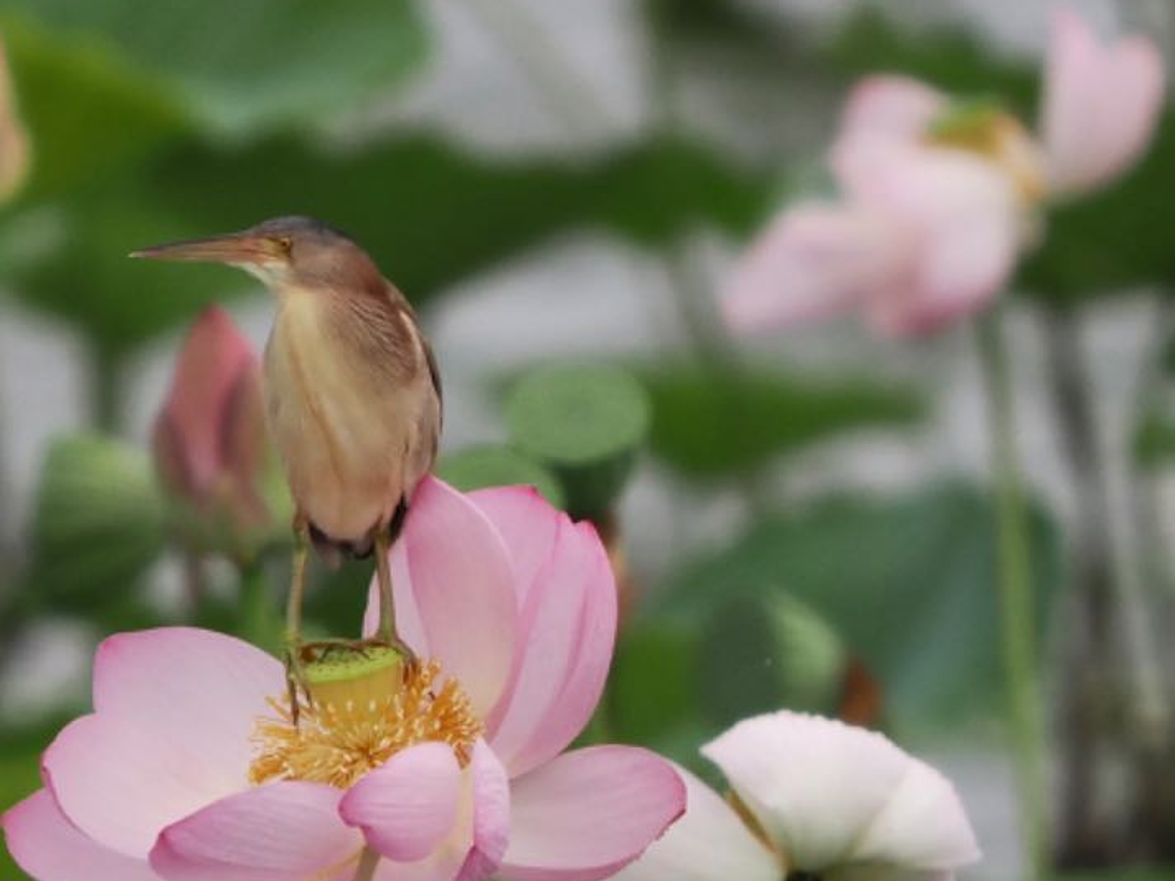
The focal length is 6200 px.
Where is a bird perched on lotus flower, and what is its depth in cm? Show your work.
Pixel: (335, 393)
Endpoints: (296, 216), (390, 639)
Size in the image = sqrt((390 - 296)**2 + (639 - 216)**2) = 433 px
True size ~ 14.7 cm
Depth = focal length * true size / size in the image = 6200 * 14.7 / 433 = 210.5 cm
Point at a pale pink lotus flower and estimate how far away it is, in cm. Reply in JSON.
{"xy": [350, 771], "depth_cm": 214.9}
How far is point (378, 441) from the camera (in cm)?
209.8
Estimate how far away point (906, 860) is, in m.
2.472
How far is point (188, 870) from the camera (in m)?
2.096
